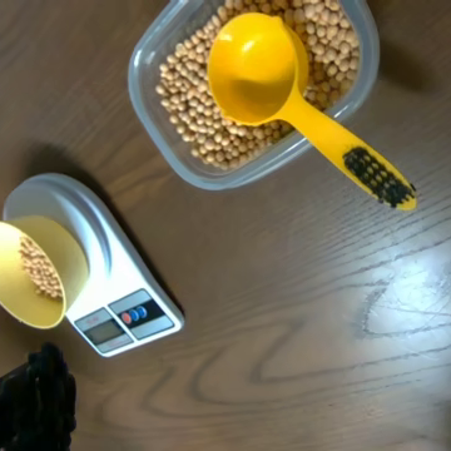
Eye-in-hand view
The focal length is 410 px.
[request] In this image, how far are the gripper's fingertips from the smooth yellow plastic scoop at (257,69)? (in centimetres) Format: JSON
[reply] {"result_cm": 20.9}
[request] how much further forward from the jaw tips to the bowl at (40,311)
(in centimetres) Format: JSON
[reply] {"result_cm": 27.9}
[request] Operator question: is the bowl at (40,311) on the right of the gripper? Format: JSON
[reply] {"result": false}
